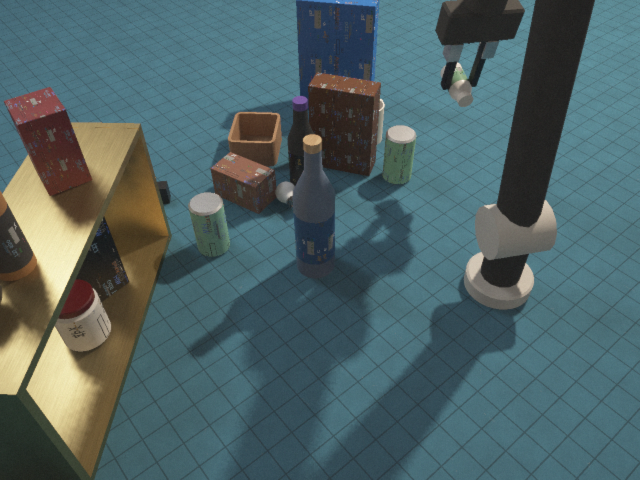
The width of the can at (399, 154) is 6 cm.
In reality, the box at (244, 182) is 10 cm wide.
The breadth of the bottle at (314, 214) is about 7 cm.
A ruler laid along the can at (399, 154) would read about 13 cm.
